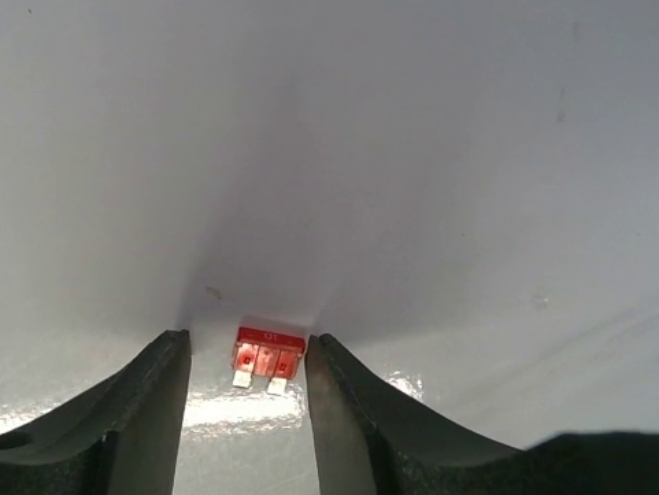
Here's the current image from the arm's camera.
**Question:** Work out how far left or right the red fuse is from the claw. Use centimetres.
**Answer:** Right 0.9 cm.

